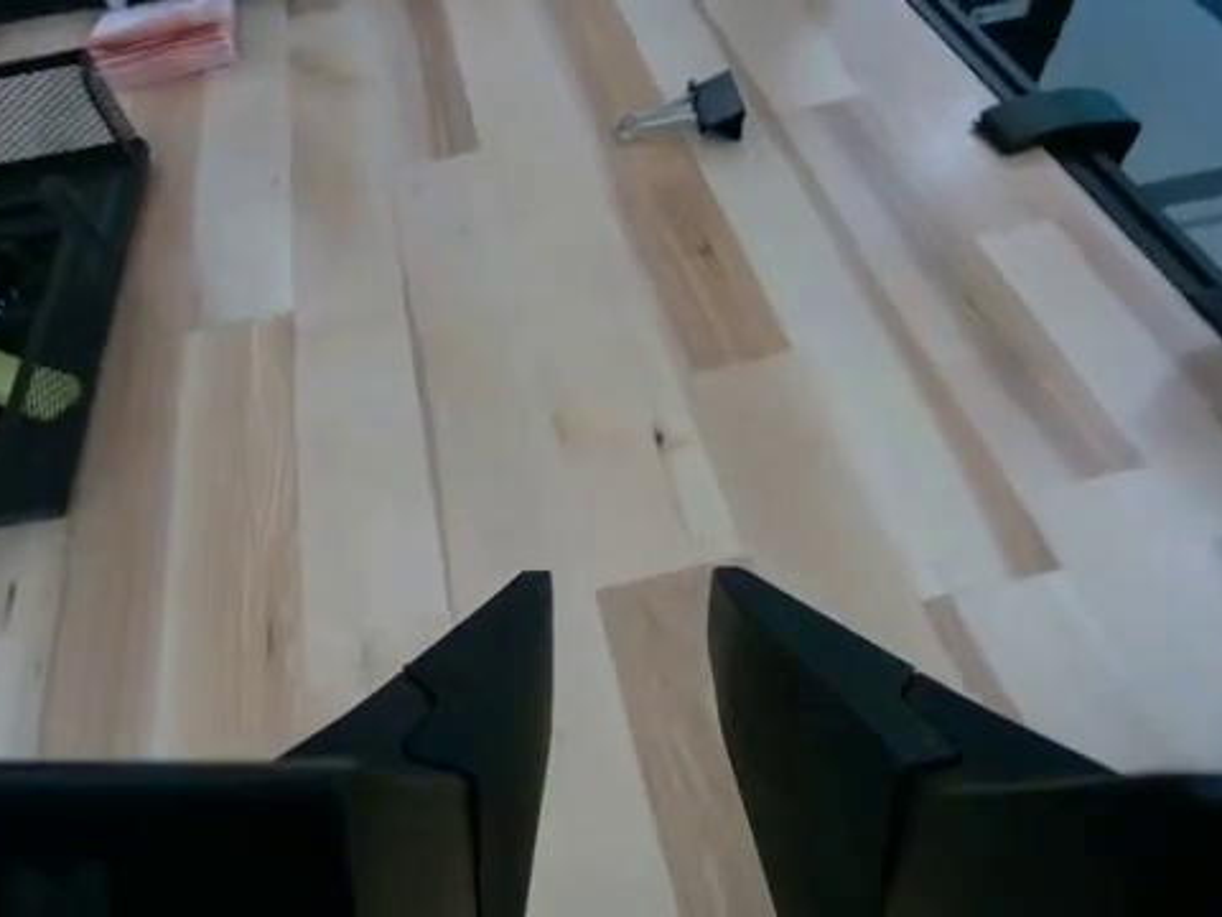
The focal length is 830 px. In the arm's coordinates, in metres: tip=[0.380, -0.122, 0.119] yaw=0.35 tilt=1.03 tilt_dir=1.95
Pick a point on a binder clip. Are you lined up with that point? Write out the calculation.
Binder clip: pixel (711, 110)
Spot straight below the gripper: (634, 854)
Offset right in the picture ≈ 0.051 m
Offset up in the picture ≈ 0.298 m
Picture right, in the arm's axes = (cos(yaw), sin(yaw)) = (cos(0.35), sin(0.35)) = (0.939, 0.343)
Picture up, in the arm's axes = (-sin(yaw), cos(yaw)) = (-0.343, 0.939)
Move = offset right * picture right + offset up * picture up = 0.051 * (0.939, 0.343) + 0.298 * (-0.343, 0.939) = (-0.054, 0.297) m
Goal = tip + move = (0.380, -0.122) + (-0.054, 0.297) = (0.326, 0.175) m
Length of the move = sqrt((-0.054)^2 + 0.297^2) = 0.302 m
Lined up (within 0.02 m)? 0.302 >= 0.02, so no
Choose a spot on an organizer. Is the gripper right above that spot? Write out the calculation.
Organizer: pixel (31, 154)
Spot straight below the gripper: (634, 854)
Offset right in the picture ≈ -0.266 m
Offset up in the picture ≈ 0.306 m
Picture right, in the arm's axes = (cos(yaw), sin(yaw)) = (cos(0.35), sin(0.35)) = (0.939, 0.343)
Picture up, in the arm's axes = (-sin(yaw), cos(yaw)) = (-0.343, 0.939)
Move = offset right * picture right + offset up * picture up = -0.266 * (0.939, 0.343) + 0.306 * (-0.343, 0.939) = (-0.355, 0.196) m
Goal = tip + move = (0.380, -0.122) + (-0.355, 0.196) = (0.025, 0.074) m
Length of the move = sqrt((-0.355)^2 + 0.196^2) = 0.406 m
Lined up (within 0.02 m)? 0.406 >= 0.02, so no
